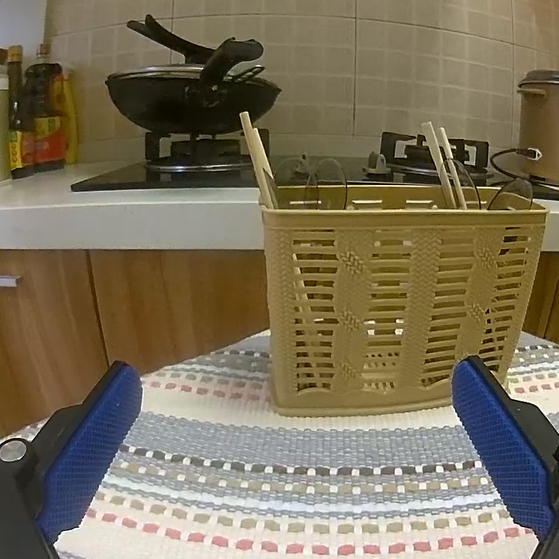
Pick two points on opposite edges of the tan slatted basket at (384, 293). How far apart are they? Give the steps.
True size ≈ 16.3 cm
Opposite edges: (402, 185), (414, 409)
Size in pixels = √((414 - 402)² + (409 - 185)²) = 224 px
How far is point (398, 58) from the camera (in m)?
0.922
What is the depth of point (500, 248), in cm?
23.5
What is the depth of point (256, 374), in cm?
31.6
